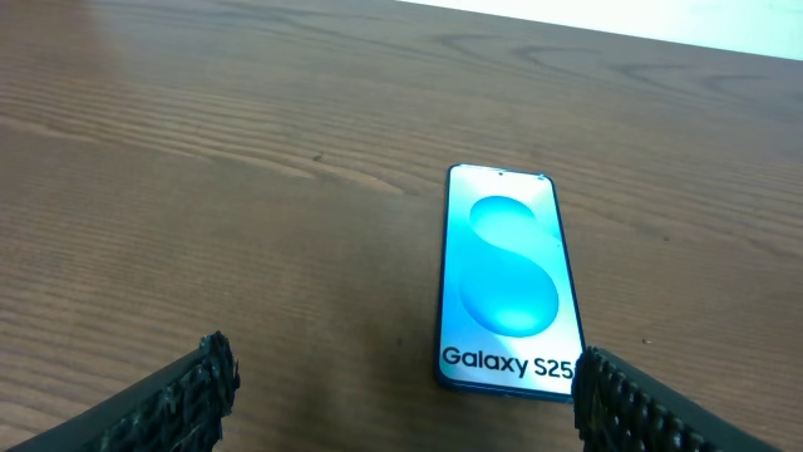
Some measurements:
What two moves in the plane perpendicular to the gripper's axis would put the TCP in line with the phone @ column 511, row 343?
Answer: Right 0.053 m; down 0.068 m.
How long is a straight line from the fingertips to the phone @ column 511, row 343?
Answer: 0.120 m.
